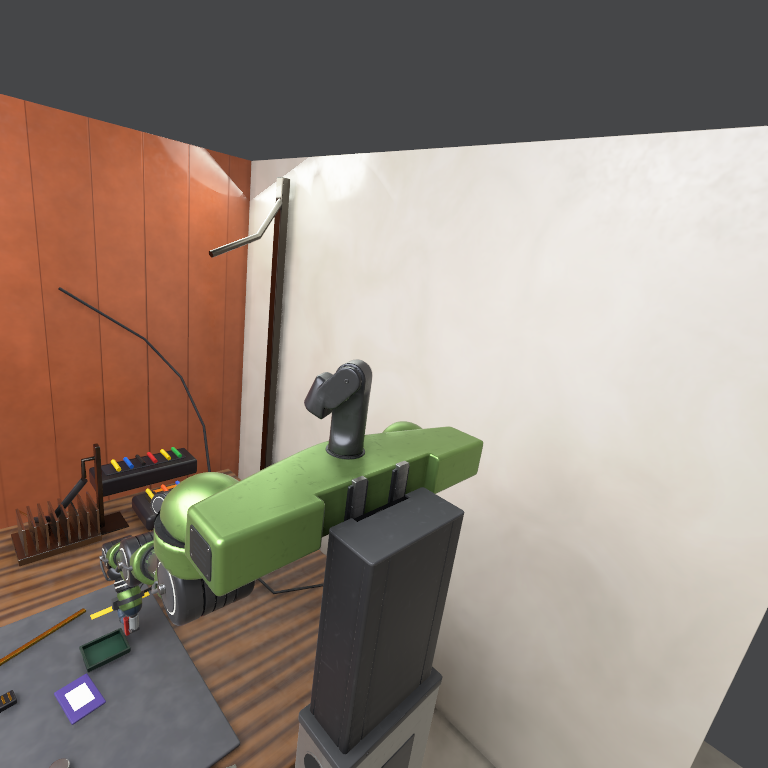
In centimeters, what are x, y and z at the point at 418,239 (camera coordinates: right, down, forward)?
(13.6, -57.0, 172.2)

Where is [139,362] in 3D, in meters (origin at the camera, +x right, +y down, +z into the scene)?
(-1.335, -0.117, 2.386)

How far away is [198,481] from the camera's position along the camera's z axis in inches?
24.83

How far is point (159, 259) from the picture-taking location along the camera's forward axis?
7.559 feet

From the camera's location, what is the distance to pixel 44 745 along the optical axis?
97.8 centimetres

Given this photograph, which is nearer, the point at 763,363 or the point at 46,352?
the point at 763,363

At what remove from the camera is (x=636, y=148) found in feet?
3.852

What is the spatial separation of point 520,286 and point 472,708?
1708 millimetres

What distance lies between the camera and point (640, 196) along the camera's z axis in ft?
3.873

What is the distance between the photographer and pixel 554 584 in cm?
148.8

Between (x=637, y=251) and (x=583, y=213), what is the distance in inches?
7.70

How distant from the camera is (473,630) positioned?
1.758m

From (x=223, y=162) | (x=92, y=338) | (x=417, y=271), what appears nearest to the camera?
(x=417, y=271)

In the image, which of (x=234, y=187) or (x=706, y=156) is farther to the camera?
(x=234, y=187)

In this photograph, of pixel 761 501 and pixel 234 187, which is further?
pixel 234 187

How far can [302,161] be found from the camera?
2.170 metres

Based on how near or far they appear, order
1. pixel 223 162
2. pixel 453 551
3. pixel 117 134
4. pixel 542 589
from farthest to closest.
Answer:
1. pixel 223 162
2. pixel 117 134
3. pixel 542 589
4. pixel 453 551

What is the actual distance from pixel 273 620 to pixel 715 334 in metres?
1.506

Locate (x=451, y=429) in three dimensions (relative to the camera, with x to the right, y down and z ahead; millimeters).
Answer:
(142, 96, 920)

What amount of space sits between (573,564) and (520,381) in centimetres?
62.3

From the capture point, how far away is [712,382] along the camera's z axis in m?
1.117

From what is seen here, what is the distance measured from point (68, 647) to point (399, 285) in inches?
62.75

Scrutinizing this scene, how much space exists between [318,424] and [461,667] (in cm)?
128.4
